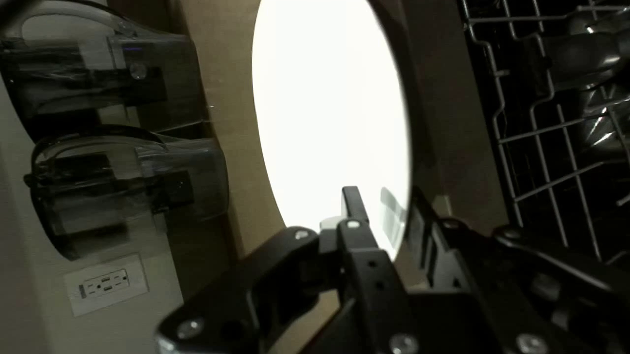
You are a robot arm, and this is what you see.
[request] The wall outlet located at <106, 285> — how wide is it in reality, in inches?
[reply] My estimate is 3.1 inches.
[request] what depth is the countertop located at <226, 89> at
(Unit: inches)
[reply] Depth: 19.2 inches.
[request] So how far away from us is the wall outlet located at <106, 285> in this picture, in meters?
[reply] The depth is 0.658 meters.
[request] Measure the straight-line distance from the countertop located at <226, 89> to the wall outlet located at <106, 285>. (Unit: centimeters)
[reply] 44.6 centimeters or so.
